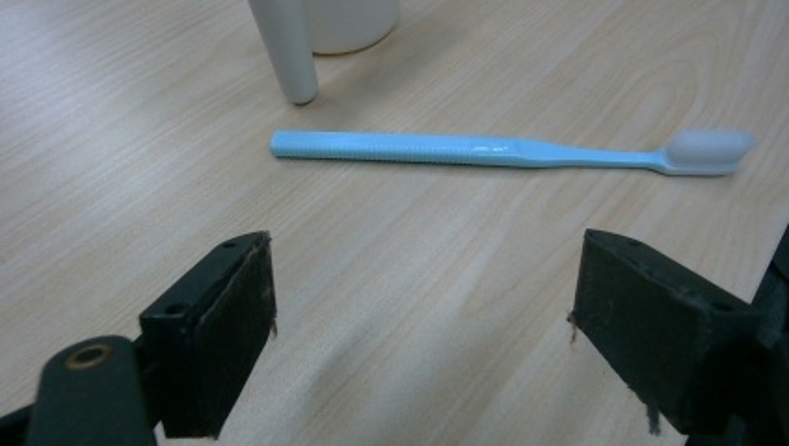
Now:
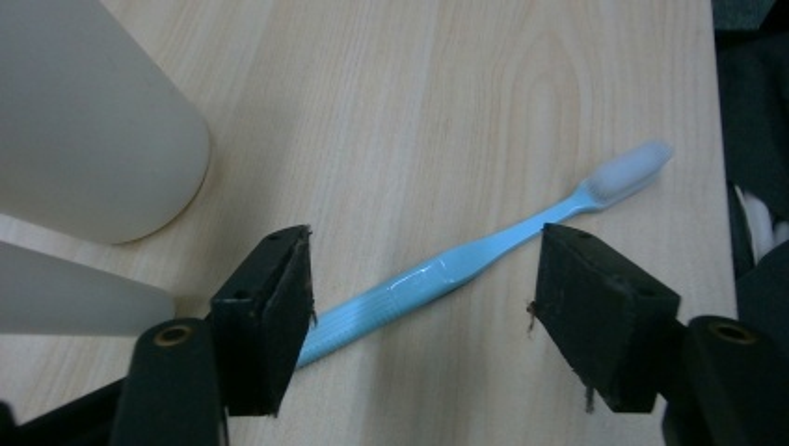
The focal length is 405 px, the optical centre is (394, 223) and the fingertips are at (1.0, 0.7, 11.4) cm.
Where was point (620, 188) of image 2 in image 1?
[693, 157]
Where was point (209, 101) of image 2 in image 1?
[407, 7]
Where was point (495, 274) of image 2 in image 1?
[557, 175]
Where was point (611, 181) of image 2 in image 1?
[687, 144]
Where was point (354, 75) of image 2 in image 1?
[518, 31]
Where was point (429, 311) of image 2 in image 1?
[492, 174]
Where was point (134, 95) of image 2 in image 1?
out of view
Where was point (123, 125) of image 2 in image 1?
out of view
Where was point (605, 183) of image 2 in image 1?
[681, 143]
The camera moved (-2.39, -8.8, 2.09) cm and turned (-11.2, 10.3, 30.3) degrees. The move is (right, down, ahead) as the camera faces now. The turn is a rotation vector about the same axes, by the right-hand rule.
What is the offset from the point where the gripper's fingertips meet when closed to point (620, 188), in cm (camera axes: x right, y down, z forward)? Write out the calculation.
Match in image 1: (693, 157)
Lens distortion: small
With the camera's turn undone = (693, 157) rotated by (11.2, -10.3, -30.3) degrees = (525, -39)
Shift in y = -39 - 188 = -227 px
Pixels from centre = -39 - 223 = -262 px
Depth = (focal length * move down - pixels from centre * move ahead) / shift = (405 * (-8.8) - (-262) * 2.09) / (-227) = (-3564 - (-547.58)) / (-227) = -3016.42 / (-227) = 13.3 cm
Right of the camera = (x - centre x) * depth / focal length = (620 - 394) * 13.3 / 405 = 7.4 cm
Down from the camera = (y - centre y) * depth / focal length = (188 - 223) * 13.3 / 405 = -1.1 cm
From the fingertips = (right, down, depth) - fingertips = (7.4, -1.1, 13.3) - (1.0, 0.7, 11.4) = (6.4, -1.8, 1.9) cm
If I closed now, would that point be between the fingertips? no
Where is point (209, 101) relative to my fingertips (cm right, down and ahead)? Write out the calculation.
Match in image 1: (407, 7)
Lens distortion: small
With the camera's turn undone = (407, 7) rotated by (11.2, -10.3, -30.3) degrees = (179, -67)
Shift in y = -67 - 101 = -168 px
Pixels from centre = -67 - 223 = -290 px
Depth = (focal length * move down - pixels from centre * move ahead) / shift = (405 * (-8.8) - (-290) * 2.09) / (-168) = (-3564 - (-606.1)) / (-168) = -2957.9 / (-168) = 17.6 cm
Right of the camera = (x - centre x) * depth / focal length = (209 - 394) * 17.6 / 405 = -8.0 cm
Down from the camera = (y - centre y) * depth / focal length = (101 - 223) * 17.6 / 405 = -5.3 cm
From the fingertips = (right, down, depth) - fingertips = (-8.0, -5.3, 17.6) - (1.0, 0.7, 11.4) = (-9.0, -6.0, 6.2) cm
If I closed now, would that point be between the fingertips? no
